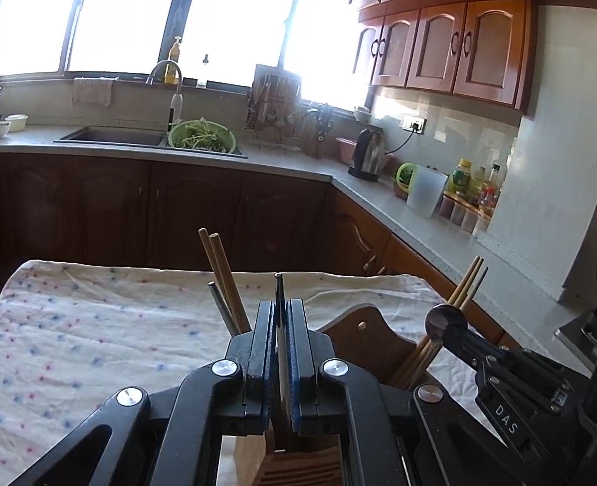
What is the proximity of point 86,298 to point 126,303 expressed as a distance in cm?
6.4

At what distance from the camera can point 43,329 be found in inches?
10.96

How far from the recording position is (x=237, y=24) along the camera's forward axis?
142.6 cm

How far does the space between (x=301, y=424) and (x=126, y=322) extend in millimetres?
363

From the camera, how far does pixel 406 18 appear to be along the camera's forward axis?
3.673 feet

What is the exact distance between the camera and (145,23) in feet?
4.113

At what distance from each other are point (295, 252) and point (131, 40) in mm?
1502

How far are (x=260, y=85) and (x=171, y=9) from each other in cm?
75.7

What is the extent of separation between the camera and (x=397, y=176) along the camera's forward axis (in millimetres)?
1033

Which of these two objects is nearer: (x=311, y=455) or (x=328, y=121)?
(x=311, y=455)

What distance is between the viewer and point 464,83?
880 millimetres

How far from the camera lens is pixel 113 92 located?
1.223 meters

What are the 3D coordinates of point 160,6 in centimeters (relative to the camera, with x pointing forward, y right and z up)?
(123.4, -75.8, 133.9)

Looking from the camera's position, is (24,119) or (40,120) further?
(40,120)

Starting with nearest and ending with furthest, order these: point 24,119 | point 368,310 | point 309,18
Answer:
1. point 368,310
2. point 24,119
3. point 309,18

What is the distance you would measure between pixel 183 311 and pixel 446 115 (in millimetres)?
1467

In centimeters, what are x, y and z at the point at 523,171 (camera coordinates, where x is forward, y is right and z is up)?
(74.8, 70.2, 20.9)

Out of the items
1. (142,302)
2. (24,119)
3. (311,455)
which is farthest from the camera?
(24,119)

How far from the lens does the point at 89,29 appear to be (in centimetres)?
113.8

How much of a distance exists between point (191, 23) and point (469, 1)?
4.686 ft

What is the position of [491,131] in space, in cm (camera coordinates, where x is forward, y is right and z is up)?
(105.9, 83.0, 45.9)

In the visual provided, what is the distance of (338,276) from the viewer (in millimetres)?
553

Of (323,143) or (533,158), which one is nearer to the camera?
(533,158)
